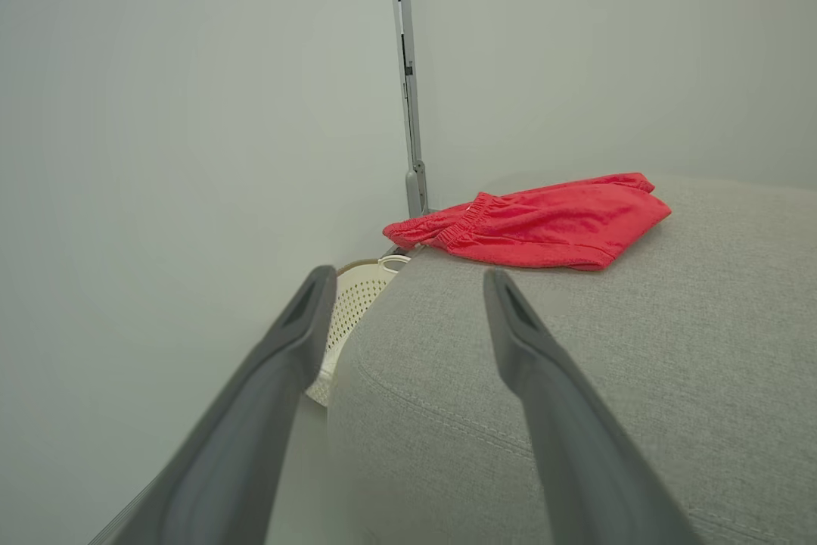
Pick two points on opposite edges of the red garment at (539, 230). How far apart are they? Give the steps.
True span ~ 27.6 cm
Edge pixels: (407, 249), (669, 213)
Span in the image = sqrt((669 - 407)**2 + (249 - 213)**2) = 264 px
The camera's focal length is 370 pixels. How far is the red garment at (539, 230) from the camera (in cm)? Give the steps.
Distance from the camera = focal length * true span / span in the image = 370 * 27.6 / 264 = 38.7 cm
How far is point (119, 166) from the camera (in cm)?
40.6
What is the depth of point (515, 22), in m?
0.82
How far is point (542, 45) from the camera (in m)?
0.81
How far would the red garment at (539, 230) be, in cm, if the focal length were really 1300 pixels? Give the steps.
Distance from the camera = focal length * true span / span in the image = 1300 * 27.6 / 264 = 135.9 cm
